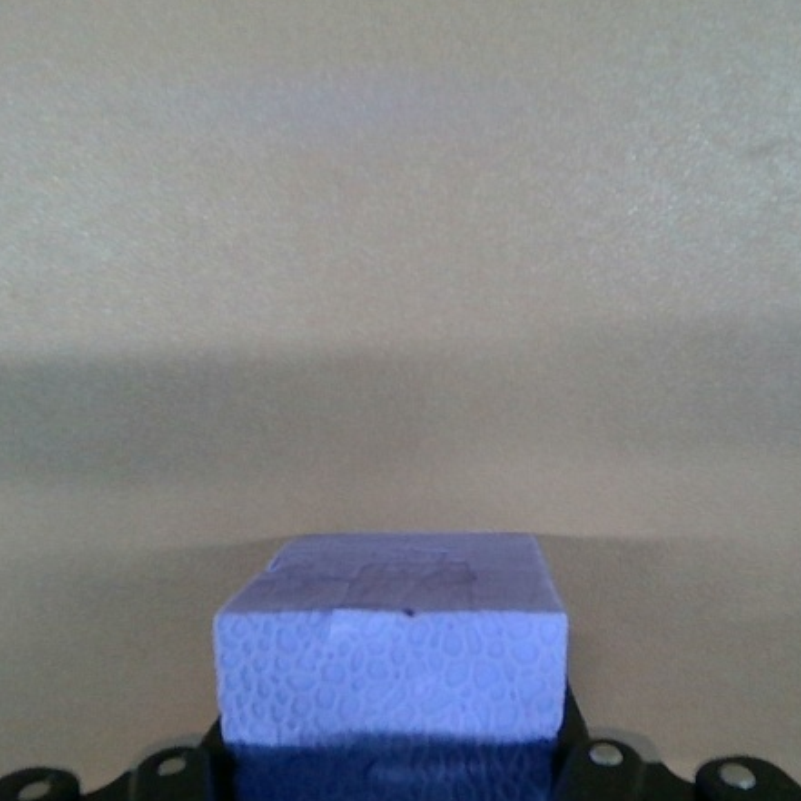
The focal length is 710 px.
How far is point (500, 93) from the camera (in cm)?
15.1
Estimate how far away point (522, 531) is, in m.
0.17
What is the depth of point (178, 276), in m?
0.16
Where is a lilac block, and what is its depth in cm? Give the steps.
Position in the image: (367, 634)
Endpoints: (215, 642), (565, 635)
Size in pixels = √((565 − 215)² + (642 − 635)²) = 350 px
Physical size ≈ 5.7 cm
Depth = focal length × physical size / size in pixels = 710 × 5.7 / 350 = 11.6 cm
